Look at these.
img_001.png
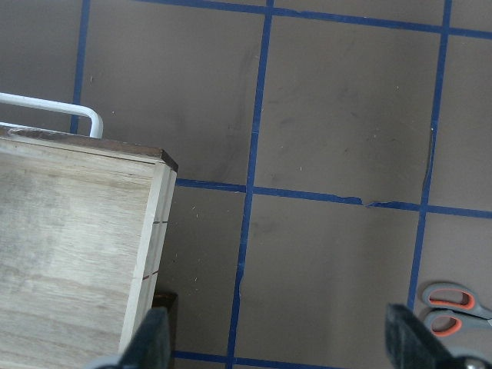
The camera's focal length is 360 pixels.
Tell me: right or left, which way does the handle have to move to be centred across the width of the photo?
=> Right
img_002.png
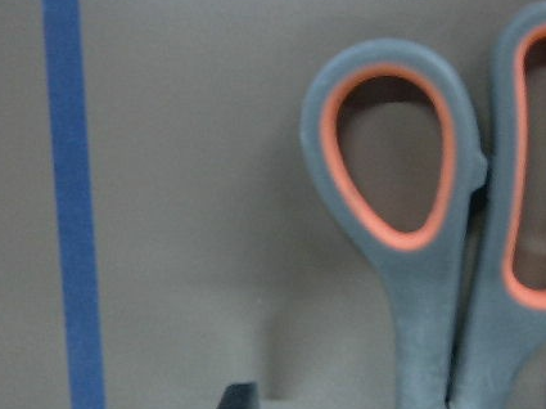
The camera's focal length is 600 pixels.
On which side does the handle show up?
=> Right
